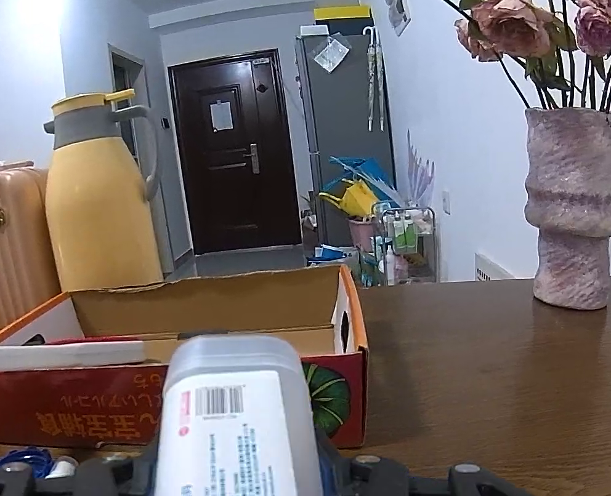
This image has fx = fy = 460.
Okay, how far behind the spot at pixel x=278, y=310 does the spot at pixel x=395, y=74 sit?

Approximately 209 centimetres.

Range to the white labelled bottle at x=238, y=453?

Approximately 9 centimetres.

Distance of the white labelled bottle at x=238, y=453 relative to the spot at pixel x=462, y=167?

approx 169 centimetres

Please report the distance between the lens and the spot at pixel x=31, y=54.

244 centimetres from the camera.

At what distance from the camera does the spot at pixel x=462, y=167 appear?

It's roughly 163 centimetres from the lens.

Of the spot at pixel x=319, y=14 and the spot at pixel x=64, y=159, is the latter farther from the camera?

no

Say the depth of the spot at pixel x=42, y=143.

255 centimetres from the camera.

